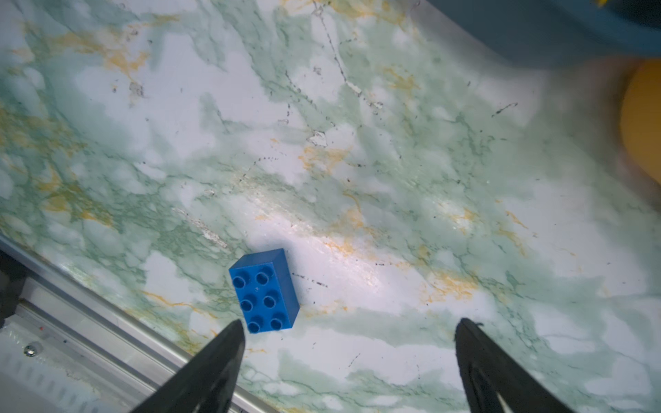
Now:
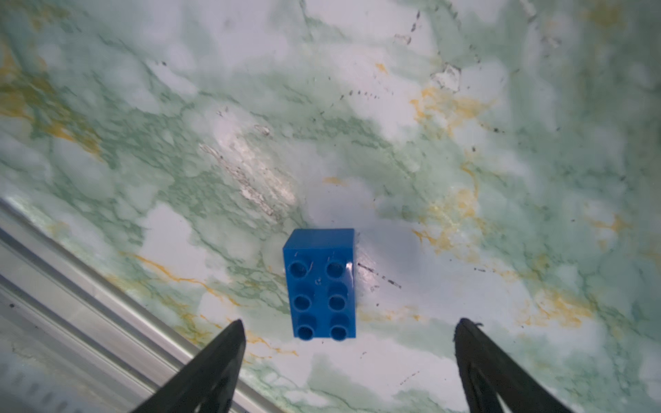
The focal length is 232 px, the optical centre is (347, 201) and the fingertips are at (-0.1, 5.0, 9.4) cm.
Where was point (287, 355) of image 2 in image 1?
[259, 353]
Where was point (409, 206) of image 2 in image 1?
[317, 226]
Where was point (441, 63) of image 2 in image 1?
[311, 130]
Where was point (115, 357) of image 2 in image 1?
[137, 372]
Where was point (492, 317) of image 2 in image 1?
[402, 300]
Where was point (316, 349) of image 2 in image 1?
[278, 345]
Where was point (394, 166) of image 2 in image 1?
[299, 200]
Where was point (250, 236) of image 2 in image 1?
[215, 265]
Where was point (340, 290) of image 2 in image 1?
[271, 293]
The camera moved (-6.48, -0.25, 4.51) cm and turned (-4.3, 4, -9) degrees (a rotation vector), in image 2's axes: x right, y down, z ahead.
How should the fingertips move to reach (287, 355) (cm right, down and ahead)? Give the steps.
In image 1: (259, 353)
Lens distortion: small
Corrected for the turn = (259, 353) rotated by (4.3, -4, 9) degrees = (223, 317)
Shift in x = 223 − 287 = -64 px
Pixels from centre = 223 − 347 = -124 px
Depth = (focal length × move right − pixels from centre × move ahead) / shift = (232 × (-6.48) − (-124) × 4.51) / (-64) = (-1503.36 − (-559.24)) / (-64) = -944.12 / (-64) = 14.8 cm
Right of the camera ≈ -3.8 cm
Down from the camera ≈ 9.3 cm
From the fingertips = (right, down, depth) − fingertips = (-3.8, 9.3, 14.8) − (-0.1, 5.0, 9.4) = (-3.7, 4.3, 5.4) cm
Would closing now pinch that exact spot? no
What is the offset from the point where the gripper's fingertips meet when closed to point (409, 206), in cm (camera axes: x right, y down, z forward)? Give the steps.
In image 1: (317, 226)
Lens distortion: small
Corrected for the turn = (317, 226) rotated by (4.3, -4, 9) degrees = (298, 202)
Shift in x = 298 − 409 = -111 px
Pixels from centre = 298 − 347 = -49 px
Depth = (focal length × move right − pixels from centre × move ahead) / shift = (232 × (-6.48) − (-49) × 4.51) / (-111) = (-1503.36 − (-220.99)) / (-111) = -1282.37 / (-111) = 11.6 cm
Right of the camera = (x − centre x) × depth / focal length = (409 − 347) × 11.6 / 232 = 3.1 cm
Down from the camera = (y − centre y) × depth / focal length = (206 − 201) × 11.6 / 232 = 0.2 cm
From the fingertips = (right, down, depth) − fingertips = (3.1, 0.2, 11.6) − (-0.1, 5.0, 9.4) = (3.2, -4.8, 2.2) cm
Would closing now pinch that exact spot? no
